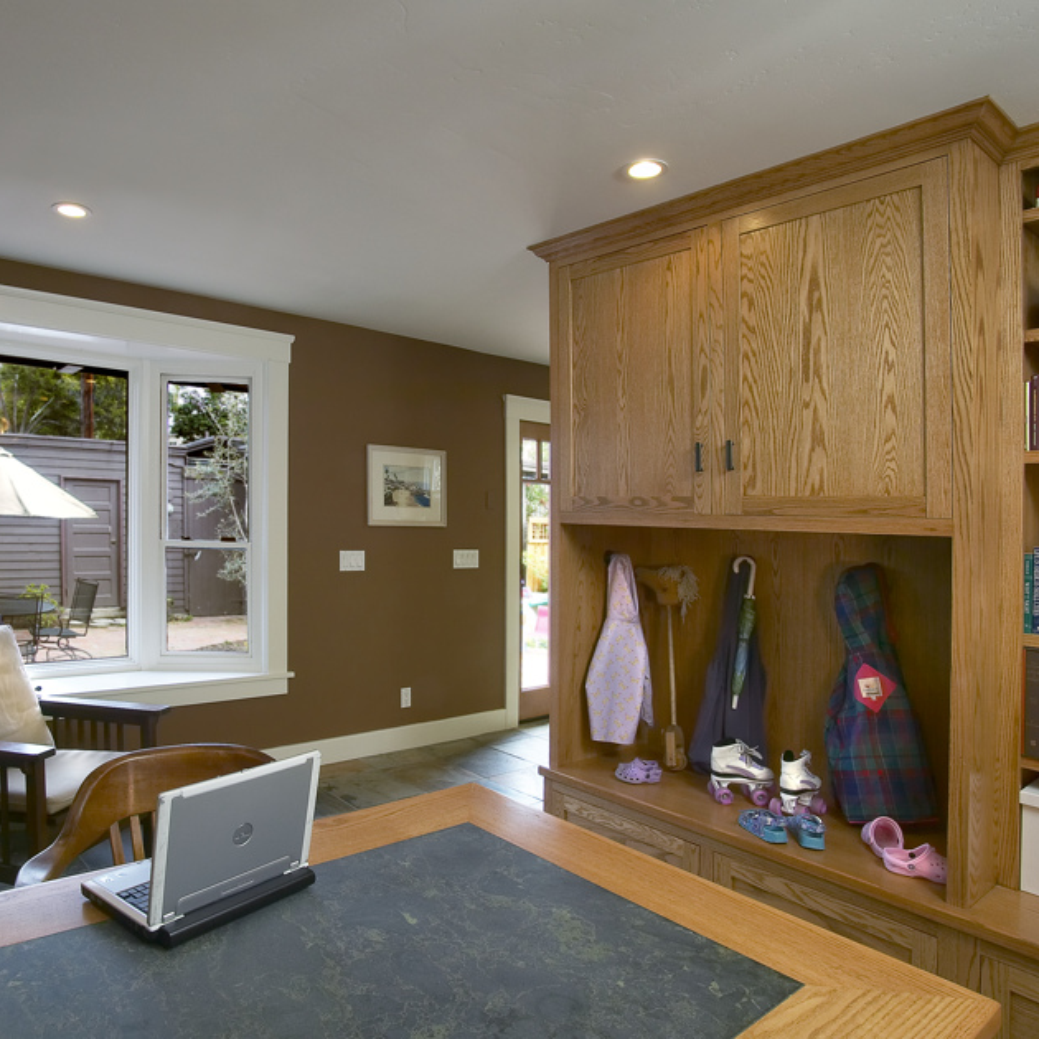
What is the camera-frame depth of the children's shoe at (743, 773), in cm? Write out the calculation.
Edge pixels: (729, 739), (729, 804)
Actual size across the line of sight ≈ 21.1 cm
Apparent size = 804 - 739 = 65 px
Focal length ≈ 810 px
Depth = focal length * actual size / apparent size = 810 * 21.1 / 65 = 262.9 cm
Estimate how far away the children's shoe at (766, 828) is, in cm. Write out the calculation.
Edge pixels: (739, 815), (788, 838)
Actual size across the line of sight ≈ 15.8 cm
Apparent size = sqrt((788 - 739)^2 + (838 - 815)^2) = 54 px
Depth = focal length * actual size / apparent size = 810 * 15.8 / 54 = 237.0 cm
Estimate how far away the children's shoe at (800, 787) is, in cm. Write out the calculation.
Edge pixels: (790, 749), (790, 815)
Actual size across the line of sight ≈ 20.0 cm
Apparent size = 815 - 749 = 66 px
Depth = focal length * actual size / apparent size = 810 * 20.0 / 66 = 245.5 cm
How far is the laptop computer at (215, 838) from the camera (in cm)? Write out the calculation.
Edge pixels: (82, 890), (318, 784)
Actual size across the line of sight ≈ 38.1 cm
Apparent size = sqrt((318 - 82)^2 + (890 - 784)^2) = 259 px
Depth = focal length * actual size / apparent size = 810 * 38.1 / 259 = 119.2 cm
